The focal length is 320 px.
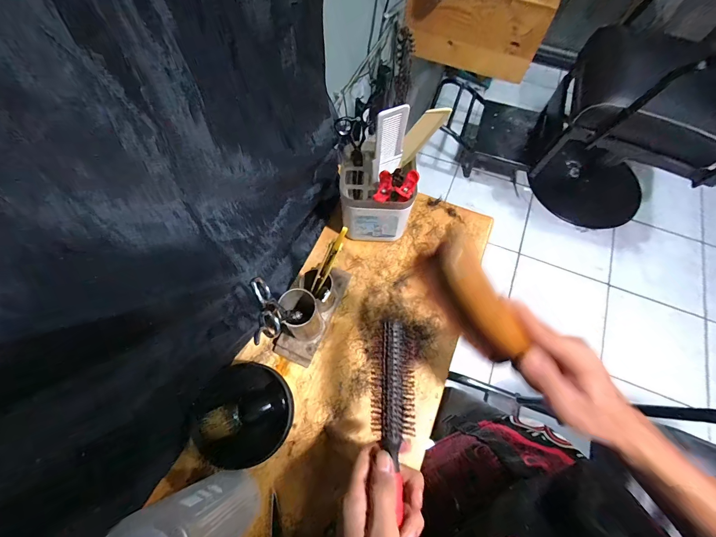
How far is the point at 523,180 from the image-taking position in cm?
154.9

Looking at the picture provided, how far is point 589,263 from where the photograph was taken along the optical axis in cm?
144.9

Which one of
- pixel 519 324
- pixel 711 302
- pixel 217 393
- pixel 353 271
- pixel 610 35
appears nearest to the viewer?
pixel 519 324

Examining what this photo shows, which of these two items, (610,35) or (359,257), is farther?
(610,35)

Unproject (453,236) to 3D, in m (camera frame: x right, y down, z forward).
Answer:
(0.141, -0.048, 0.465)

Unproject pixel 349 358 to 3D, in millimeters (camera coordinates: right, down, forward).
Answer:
(-11, 111, 390)

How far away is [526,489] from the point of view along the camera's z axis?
0.331m

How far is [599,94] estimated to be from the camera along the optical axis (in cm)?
109.2

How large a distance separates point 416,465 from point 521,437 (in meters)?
0.179

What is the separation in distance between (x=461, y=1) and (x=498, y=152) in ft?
2.980

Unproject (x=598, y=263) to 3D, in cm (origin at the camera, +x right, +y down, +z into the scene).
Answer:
(109.5, -2.5, 143.4)

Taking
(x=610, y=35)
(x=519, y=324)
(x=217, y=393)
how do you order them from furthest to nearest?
(x=610, y=35) → (x=217, y=393) → (x=519, y=324)

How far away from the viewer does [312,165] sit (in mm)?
374

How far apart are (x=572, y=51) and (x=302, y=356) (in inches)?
103.98

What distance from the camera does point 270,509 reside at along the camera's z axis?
32.5 cm

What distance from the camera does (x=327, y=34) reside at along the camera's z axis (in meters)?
0.596

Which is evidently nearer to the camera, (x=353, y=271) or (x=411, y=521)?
(x=411, y=521)

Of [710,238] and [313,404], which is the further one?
[710,238]

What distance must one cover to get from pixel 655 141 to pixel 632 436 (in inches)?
50.77

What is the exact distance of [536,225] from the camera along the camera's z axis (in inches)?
59.59

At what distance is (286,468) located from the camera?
34.0 centimetres

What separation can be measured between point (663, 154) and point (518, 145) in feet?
1.692

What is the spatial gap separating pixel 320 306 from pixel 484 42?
2.661 feet
